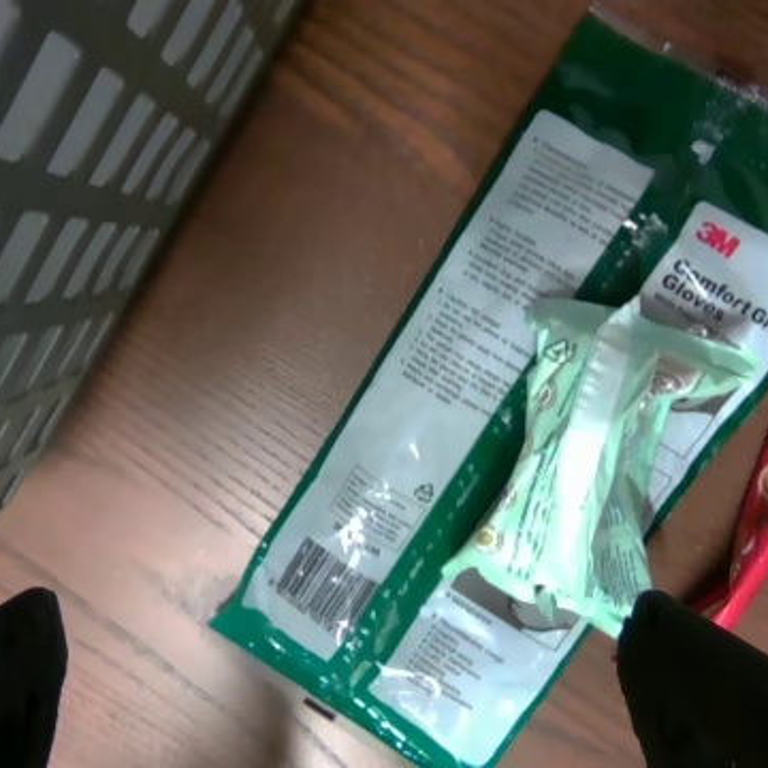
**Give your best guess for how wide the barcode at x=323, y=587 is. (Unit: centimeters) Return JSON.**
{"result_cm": 3.5}

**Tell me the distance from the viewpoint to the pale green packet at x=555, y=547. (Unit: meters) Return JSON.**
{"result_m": 0.242}

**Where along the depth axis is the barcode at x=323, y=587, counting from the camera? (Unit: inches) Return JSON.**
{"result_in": 11.6}

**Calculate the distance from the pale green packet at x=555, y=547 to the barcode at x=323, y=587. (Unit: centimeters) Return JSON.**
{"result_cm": 10.2}

